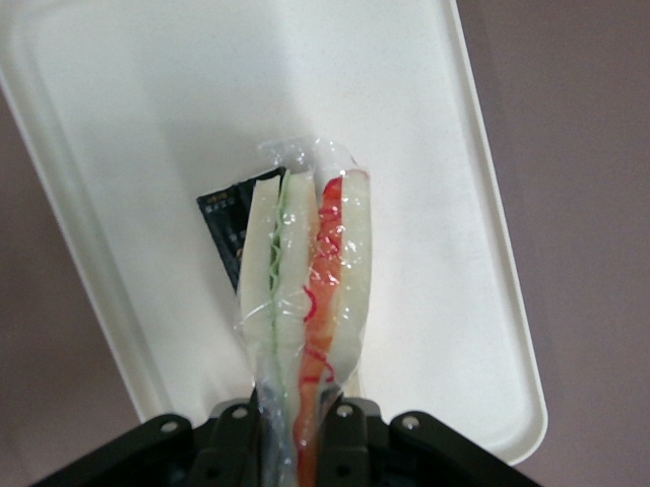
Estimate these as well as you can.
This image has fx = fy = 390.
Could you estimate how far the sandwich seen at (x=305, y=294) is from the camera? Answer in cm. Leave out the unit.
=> 14.2
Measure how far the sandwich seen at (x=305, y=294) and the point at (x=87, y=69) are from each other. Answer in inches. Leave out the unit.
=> 8.3
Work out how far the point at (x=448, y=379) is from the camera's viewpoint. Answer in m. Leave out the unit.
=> 0.269
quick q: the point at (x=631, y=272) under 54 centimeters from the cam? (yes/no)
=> Yes.
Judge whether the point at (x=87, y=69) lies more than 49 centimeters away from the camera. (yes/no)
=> No.
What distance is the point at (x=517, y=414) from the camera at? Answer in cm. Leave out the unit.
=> 27.3
